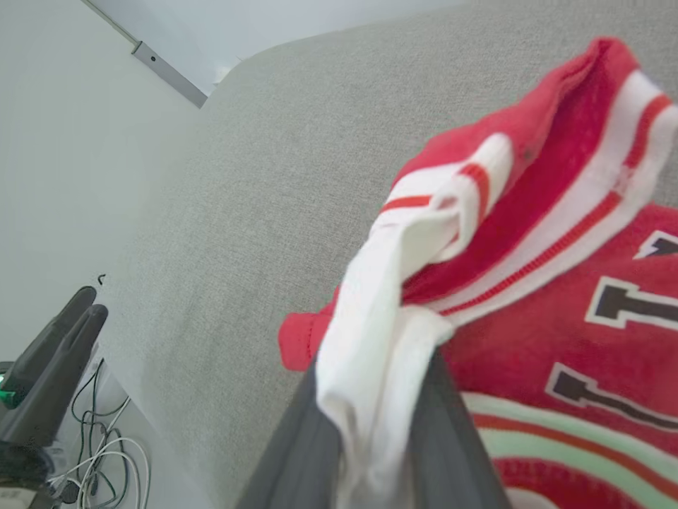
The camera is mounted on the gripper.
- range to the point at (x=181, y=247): 39.2 cm
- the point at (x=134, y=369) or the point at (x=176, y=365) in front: The point at (x=176, y=365)
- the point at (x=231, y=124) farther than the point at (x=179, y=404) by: 14.1 cm
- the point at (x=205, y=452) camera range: 26.7 cm
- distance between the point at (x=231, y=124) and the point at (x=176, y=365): 28.5 cm
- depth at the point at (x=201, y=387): 29.0 cm
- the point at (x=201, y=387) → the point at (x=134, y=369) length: 12.4 cm
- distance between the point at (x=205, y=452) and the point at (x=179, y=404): 5.3 cm
